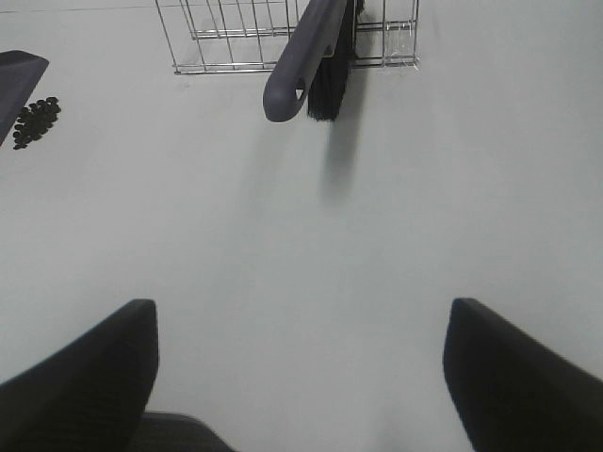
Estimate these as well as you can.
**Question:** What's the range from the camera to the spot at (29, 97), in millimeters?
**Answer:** 585 millimeters.

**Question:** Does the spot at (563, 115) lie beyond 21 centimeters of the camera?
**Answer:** Yes.

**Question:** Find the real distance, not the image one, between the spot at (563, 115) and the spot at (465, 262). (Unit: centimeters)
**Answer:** 21.5 centimeters.

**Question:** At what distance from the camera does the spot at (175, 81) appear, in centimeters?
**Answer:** 57.8 centimeters.

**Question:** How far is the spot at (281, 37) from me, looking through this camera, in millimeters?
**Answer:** 624 millimeters.

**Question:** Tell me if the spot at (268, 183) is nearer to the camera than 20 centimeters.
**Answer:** No.

